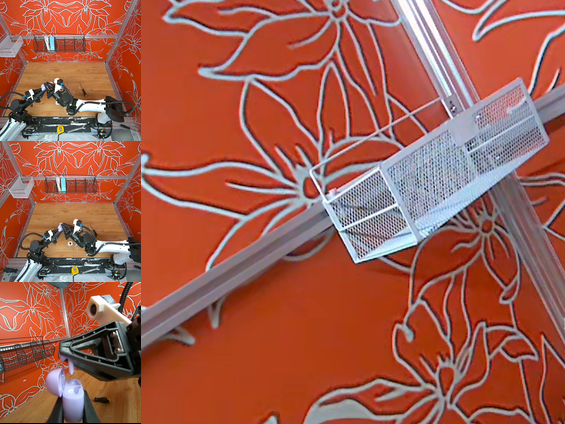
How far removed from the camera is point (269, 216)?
643mm

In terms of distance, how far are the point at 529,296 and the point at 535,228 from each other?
0.10 m

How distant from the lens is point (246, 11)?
2.285ft

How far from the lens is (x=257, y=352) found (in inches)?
23.36

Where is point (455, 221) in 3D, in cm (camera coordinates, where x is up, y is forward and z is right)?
(-1.6, 77.6, 15.2)

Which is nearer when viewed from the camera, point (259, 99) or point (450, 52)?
point (259, 99)

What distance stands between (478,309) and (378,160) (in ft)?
0.82

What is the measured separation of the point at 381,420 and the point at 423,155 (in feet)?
1.04

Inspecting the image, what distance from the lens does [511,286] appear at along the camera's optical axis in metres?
0.80

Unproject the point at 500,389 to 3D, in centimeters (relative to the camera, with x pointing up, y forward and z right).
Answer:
(-24.5, 74.1, 21.7)

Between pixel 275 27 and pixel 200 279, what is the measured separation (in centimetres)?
33.1

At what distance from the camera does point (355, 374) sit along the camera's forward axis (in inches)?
25.33

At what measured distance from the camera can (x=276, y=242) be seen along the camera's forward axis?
615 mm

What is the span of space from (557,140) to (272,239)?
0.41 metres

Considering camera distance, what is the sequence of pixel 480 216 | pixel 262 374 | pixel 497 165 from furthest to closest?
pixel 480 216 > pixel 497 165 > pixel 262 374

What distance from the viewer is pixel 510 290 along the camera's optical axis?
2.609 feet

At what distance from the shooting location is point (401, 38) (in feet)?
2.66

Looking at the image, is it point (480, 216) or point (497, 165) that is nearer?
point (497, 165)

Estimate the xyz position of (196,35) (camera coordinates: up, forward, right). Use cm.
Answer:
(19.2, 65.6, -18.5)

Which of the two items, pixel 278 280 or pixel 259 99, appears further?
pixel 259 99

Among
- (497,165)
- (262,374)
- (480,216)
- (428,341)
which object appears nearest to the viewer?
(262,374)

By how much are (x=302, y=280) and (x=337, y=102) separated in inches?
9.30

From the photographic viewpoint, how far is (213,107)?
64.3 cm
